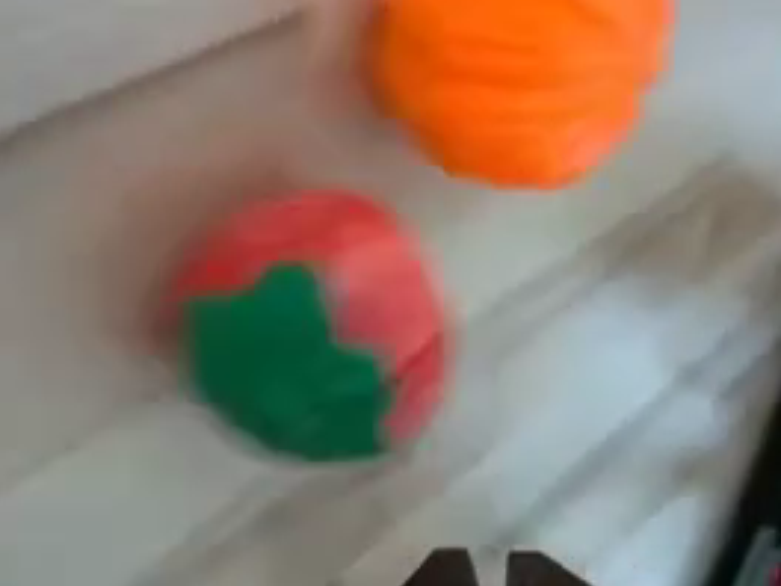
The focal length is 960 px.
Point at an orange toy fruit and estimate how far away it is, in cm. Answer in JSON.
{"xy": [525, 1], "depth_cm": 13.8}
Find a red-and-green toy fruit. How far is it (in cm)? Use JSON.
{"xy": [300, 297], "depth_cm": 13.3}
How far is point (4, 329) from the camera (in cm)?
13.6
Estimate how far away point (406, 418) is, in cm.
14.7
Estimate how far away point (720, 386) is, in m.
0.429
